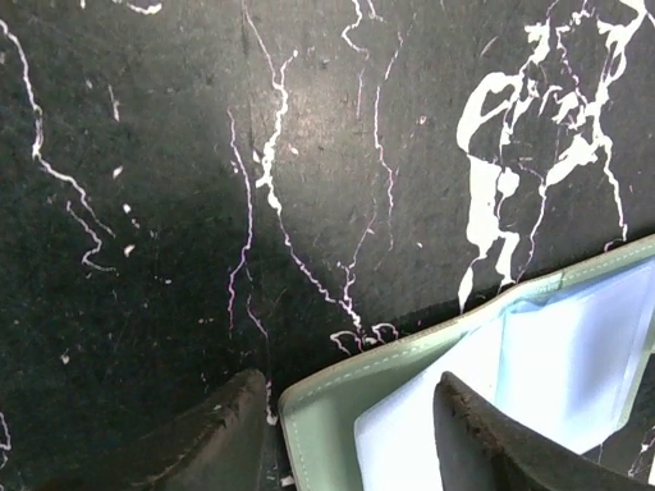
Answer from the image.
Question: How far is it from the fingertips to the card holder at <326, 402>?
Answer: 9 mm

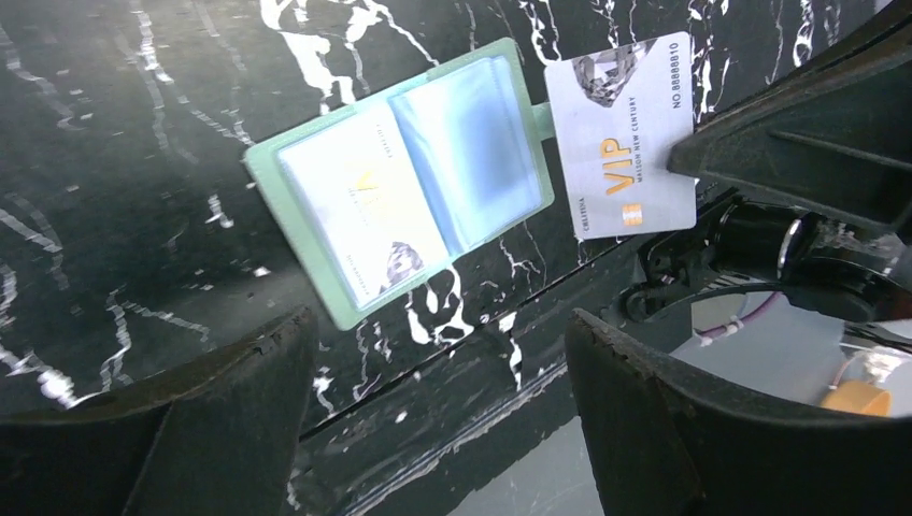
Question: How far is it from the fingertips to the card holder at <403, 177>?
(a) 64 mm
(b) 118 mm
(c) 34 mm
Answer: b

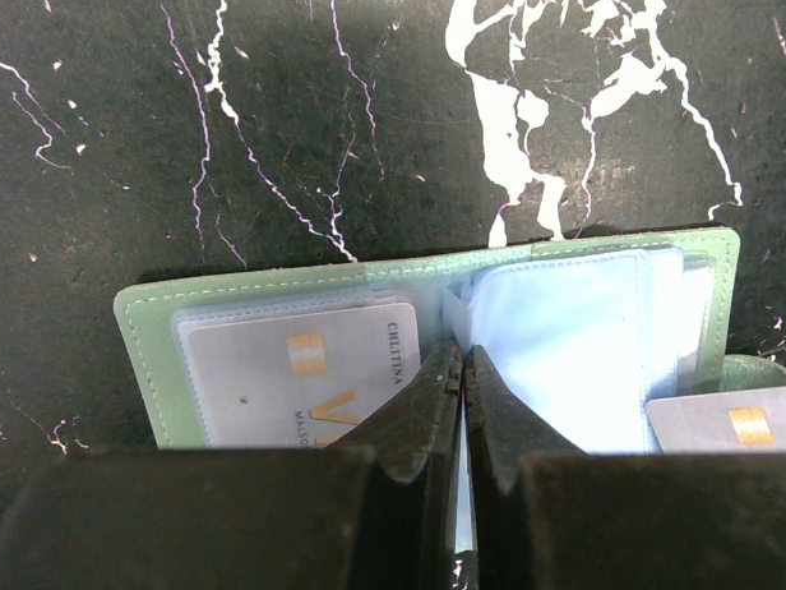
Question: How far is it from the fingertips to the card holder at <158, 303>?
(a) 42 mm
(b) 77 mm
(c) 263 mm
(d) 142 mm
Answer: b

